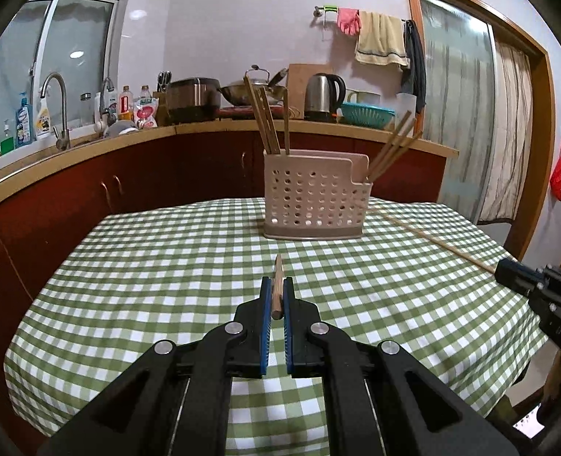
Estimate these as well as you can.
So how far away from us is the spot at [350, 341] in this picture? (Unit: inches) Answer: 2.8 inches or so.
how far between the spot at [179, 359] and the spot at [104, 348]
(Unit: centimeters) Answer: Close to 20.4 centimeters.
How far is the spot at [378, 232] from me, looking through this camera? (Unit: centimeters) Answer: Its depth is about 42.7 centimeters.
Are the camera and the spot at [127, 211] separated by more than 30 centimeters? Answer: yes
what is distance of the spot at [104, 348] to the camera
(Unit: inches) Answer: The camera is 6.5 inches from the spot at [104, 348].
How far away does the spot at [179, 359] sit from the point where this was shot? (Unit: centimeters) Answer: About 6.5 centimeters from the camera.
